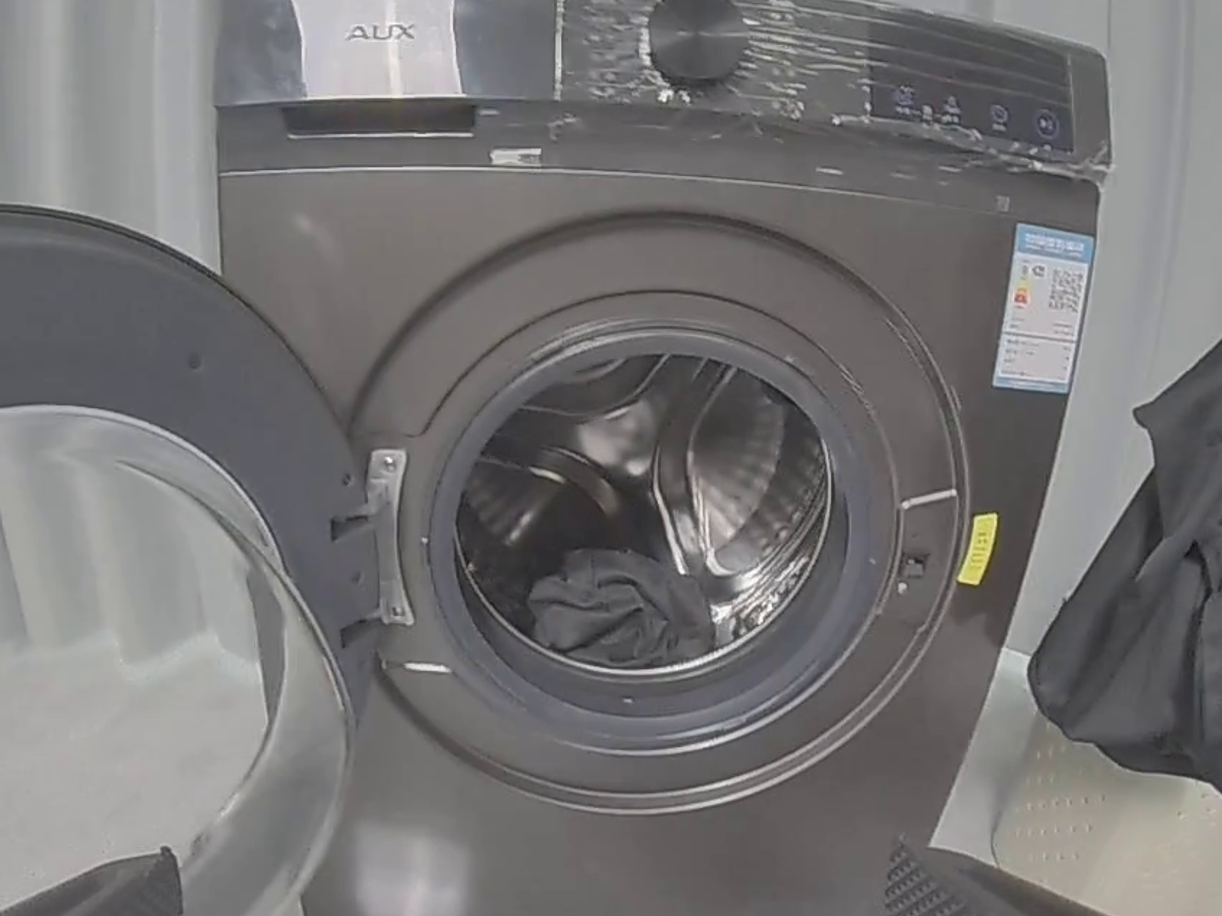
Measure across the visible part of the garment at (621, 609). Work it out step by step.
Real size ≈ 16.8 cm
Opposite edges: (530, 609), (709, 609)
Size in pixels = 709 − 530 = 179 px
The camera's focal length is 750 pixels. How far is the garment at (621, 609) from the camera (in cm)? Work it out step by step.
Distance from the camera = focal length × real size / size in pixels = 750 × 16.8 / 179 = 70.4 cm
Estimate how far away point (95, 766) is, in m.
0.355
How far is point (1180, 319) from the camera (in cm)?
95.9
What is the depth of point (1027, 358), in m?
0.452
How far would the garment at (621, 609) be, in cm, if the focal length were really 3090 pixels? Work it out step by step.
Distance from the camera = focal length × real size / size in pixels = 3090 × 16.8 / 179 = 290.0 cm
